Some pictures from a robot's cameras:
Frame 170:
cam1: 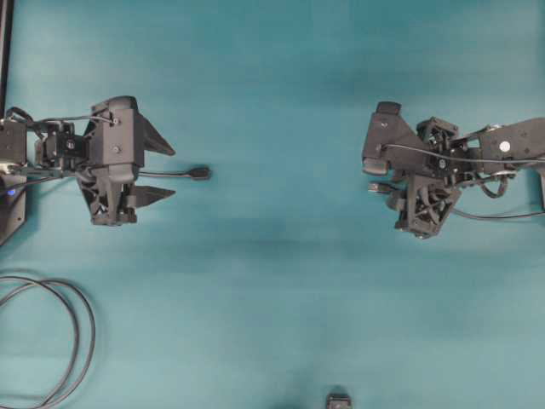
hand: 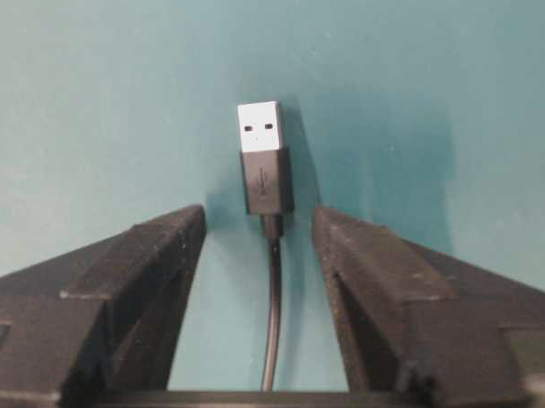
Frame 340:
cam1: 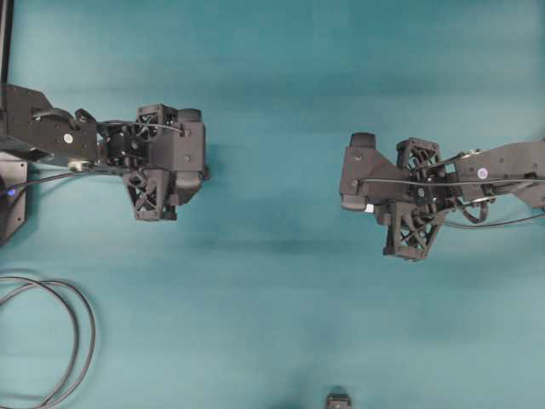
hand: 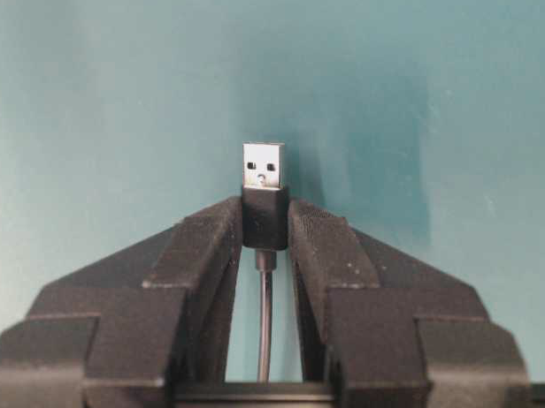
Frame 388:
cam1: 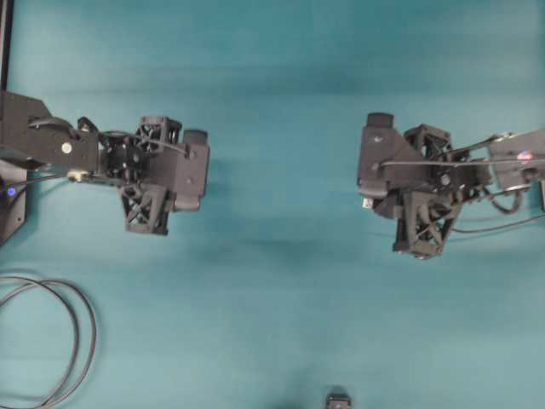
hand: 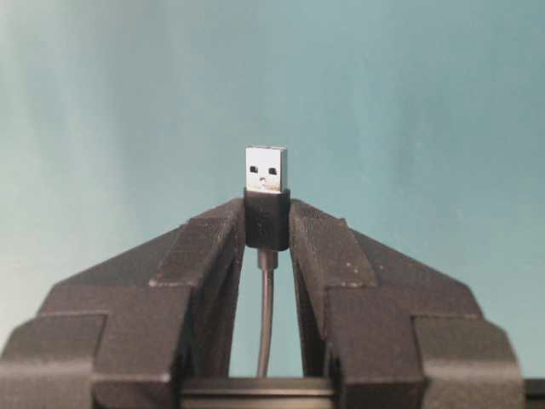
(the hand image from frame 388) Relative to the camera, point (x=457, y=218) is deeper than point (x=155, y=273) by 0.12 metres.
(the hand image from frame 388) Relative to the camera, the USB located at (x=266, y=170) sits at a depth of 0.15 metres.
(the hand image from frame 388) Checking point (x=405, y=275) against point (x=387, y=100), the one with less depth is point (x=405, y=275).
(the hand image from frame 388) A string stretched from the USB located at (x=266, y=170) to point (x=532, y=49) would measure 0.11 metres.
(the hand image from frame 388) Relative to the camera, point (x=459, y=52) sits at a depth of 0.20 metres.
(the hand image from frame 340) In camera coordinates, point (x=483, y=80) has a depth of 0.14 metres.
